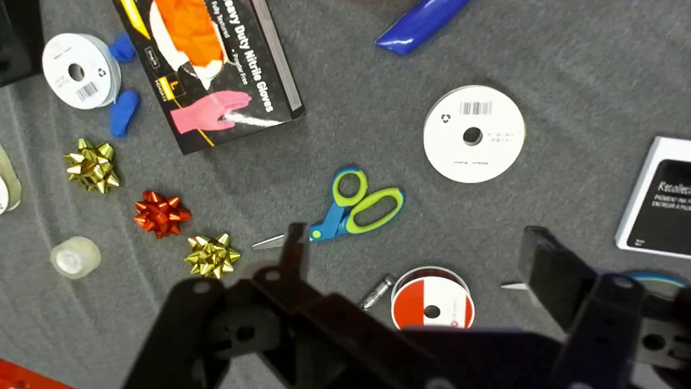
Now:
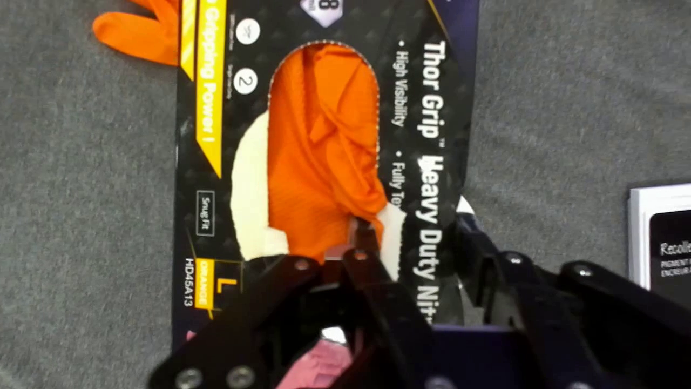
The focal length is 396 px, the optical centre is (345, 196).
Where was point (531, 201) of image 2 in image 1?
[574, 128]
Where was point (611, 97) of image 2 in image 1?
[671, 60]
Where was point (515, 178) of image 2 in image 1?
[568, 108]
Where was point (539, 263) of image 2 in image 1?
[563, 174]
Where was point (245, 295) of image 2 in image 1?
on the gripper
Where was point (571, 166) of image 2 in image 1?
[616, 108]
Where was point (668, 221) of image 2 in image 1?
[674, 166]
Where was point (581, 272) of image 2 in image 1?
on the gripper
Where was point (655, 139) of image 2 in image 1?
out of view
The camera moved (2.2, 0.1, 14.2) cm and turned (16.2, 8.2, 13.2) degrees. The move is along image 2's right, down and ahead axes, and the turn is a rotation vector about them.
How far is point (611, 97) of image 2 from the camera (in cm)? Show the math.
Match in image 1: (671, 60)
Lens distortion: small
Corrected for the turn = (671, 60) rotated by (-16.2, -8.2, -13.2) degrees = (547, 130)
Disparity in x = 547 - 611 = -64 px
Pixels from centre = 547 - 345 = 202 px
Depth = (focal length × move right - pixels from centre × move ahead) / disparity = (396 × 2.2 - 202 × 14.2) / (-64) = (871.2 - 2868.4) / (-64) = -1997.2 / (-64) = 31.2 cm
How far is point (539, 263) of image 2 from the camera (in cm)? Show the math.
Match in image 1: (563, 174)
Lens distortion: small
Corrected for the turn = (563, 174) rotated by (-16.2, -8.2, -13.2) degrees = (498, 244)
Disparity in x = 498 - 539 = -41 px
Pixels from centre = 498 - 345 = 153 px
Depth = (focal length × move right - pixels from centre × move ahead) / disparity = (396 × 2.2 - 153 × 14.2) / (-41) = (871.2 - 2172.6) / (-41) = -1301.4 / (-41) = 31.7 cm
